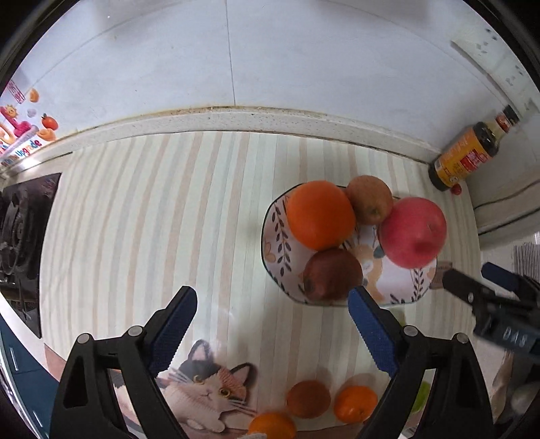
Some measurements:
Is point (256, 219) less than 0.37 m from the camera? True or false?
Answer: true
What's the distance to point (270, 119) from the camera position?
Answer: 0.293 m
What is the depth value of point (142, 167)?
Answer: 0.294 m
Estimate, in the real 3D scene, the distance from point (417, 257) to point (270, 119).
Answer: 0.288 m
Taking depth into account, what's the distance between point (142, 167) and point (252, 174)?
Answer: 0.195 m
